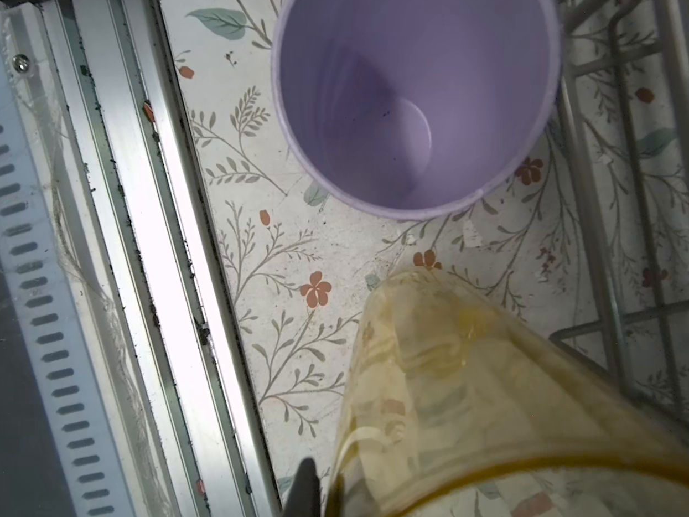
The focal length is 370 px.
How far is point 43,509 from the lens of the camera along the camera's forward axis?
9.23 inches

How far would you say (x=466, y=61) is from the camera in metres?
0.146

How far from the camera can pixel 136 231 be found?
220 mm

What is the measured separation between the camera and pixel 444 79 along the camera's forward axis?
0.168m

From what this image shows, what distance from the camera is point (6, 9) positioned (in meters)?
0.210

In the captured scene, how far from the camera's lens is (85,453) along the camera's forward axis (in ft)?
0.755

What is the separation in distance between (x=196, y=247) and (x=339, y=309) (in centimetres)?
9.1

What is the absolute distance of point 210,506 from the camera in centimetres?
23.1

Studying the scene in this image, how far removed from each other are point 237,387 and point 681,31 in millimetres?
228

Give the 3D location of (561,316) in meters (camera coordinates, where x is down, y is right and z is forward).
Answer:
(0.030, 0.121, 0.211)

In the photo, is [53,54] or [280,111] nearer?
[280,111]

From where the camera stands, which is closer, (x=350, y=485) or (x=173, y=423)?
(x=350, y=485)

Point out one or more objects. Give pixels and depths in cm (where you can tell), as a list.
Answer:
- yellow tumbler [512, 433]
- dish rack [679, 115]: 7.4 cm

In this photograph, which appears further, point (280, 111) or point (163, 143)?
point (163, 143)

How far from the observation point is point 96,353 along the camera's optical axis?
0.736 ft

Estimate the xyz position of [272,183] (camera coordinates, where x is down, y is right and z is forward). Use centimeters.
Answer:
(-4.0, -4.2, 21.3)

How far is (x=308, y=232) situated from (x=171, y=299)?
92 millimetres

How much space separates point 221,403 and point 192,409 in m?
0.019
